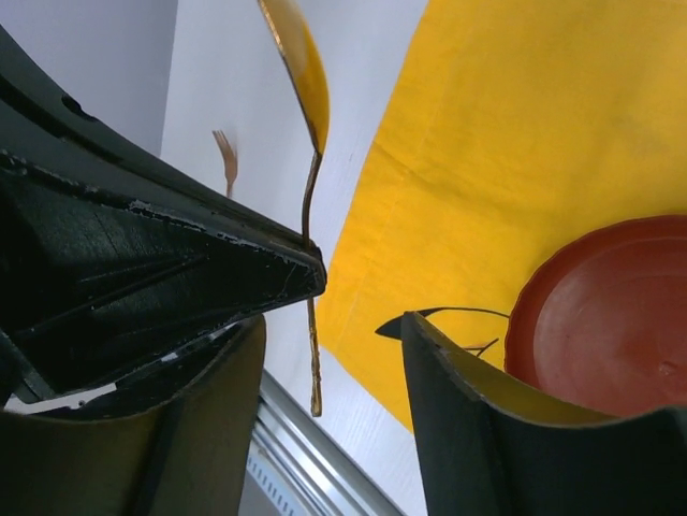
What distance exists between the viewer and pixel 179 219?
0.11m

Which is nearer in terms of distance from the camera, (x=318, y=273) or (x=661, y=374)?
(x=318, y=273)

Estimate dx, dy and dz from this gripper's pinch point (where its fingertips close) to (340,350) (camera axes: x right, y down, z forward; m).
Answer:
(0.001, 0.067, 0.265)

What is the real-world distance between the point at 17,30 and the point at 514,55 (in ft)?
1.83

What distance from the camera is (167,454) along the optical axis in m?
0.07

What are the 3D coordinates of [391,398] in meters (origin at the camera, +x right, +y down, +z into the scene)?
(0.043, 0.123, 0.378)

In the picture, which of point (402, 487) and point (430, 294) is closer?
point (430, 294)

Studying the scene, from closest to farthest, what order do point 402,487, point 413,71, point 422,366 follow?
point 422,366 → point 413,71 → point 402,487

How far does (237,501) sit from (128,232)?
7.6cm

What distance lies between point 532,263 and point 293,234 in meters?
0.21

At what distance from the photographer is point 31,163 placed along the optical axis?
0.08 m

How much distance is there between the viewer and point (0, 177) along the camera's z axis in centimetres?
8.9

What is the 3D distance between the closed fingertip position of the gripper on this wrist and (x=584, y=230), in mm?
191

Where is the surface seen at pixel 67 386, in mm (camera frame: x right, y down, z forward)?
(-74, 33, 111)

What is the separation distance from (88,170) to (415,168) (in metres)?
0.27

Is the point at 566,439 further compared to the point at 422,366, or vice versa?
the point at 422,366

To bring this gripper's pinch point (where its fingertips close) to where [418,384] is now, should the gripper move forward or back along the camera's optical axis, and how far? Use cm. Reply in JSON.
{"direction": "back", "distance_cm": 2.7}

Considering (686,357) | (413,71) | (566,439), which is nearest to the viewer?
(566,439)

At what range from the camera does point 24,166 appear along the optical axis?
0.08 metres

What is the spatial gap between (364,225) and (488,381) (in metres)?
0.29

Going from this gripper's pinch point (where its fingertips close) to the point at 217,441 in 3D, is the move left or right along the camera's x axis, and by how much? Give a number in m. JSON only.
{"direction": "left", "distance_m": 0.023}

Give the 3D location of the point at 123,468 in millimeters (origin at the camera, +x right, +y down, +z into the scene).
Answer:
(-28, 26, 53)

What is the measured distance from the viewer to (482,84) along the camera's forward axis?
28.8 centimetres

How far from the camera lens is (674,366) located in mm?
234

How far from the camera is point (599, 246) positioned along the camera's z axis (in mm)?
247

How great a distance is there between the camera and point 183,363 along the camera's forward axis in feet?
0.31

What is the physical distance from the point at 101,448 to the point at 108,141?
8.6cm
